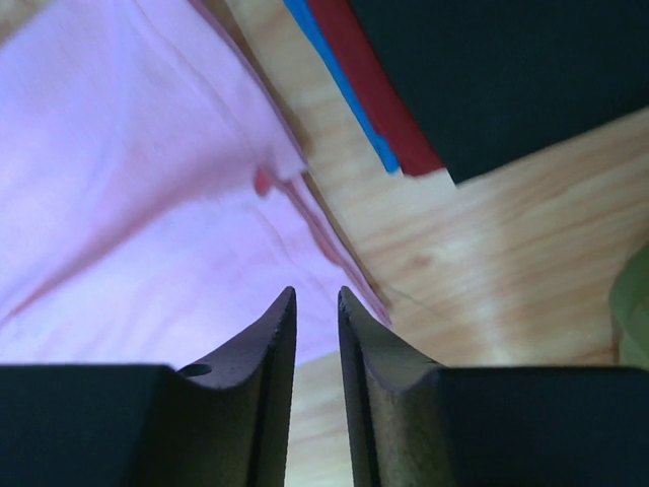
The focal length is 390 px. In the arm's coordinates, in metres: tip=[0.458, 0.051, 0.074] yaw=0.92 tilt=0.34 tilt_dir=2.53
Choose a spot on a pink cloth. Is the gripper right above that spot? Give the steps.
Pink cloth: pixel (132, 202)
Where the gripper would land: (319, 230)
Gap right in the image ~ -0.090 m
Gap up in the image ~ 0.016 m
Image right, in the arm's axes = (cos(yaw), sin(yaw)) = (cos(0.92), sin(0.92)) = (0.606, 0.796)
Image up, in the arm's axes = (-sin(yaw), cos(yaw)) = (-0.796, 0.606)
Move = gap right * image right + gap up * image up = -0.090 * (0.606, 0.796) + 0.016 * (-0.796, 0.606) = (-0.067, -0.062) m
New position = tip + move = (0.458, 0.051) + (-0.067, -0.062) = (0.391, -0.011) m
Length of the move = sqrt((-0.067)**2 + (-0.062)**2) = 0.091 m
Lined up (within 0.02 m)? 0.091 >= 0.02, so no
